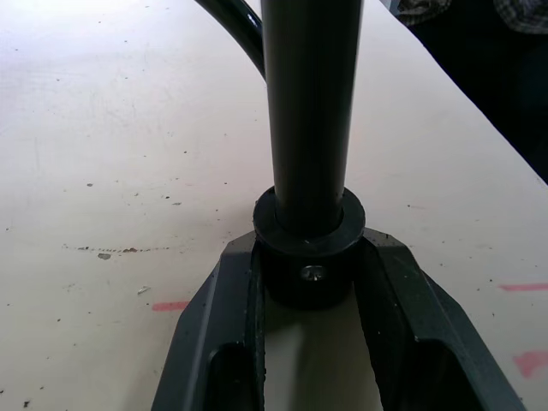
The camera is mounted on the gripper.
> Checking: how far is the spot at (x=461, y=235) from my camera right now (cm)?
11.5 cm
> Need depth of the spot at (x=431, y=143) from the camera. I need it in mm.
152 mm
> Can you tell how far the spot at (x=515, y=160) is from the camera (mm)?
143 mm
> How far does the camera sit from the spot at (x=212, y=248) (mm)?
110 mm
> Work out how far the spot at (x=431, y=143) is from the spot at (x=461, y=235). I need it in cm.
5.4 cm
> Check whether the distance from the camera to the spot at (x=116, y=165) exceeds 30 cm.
no
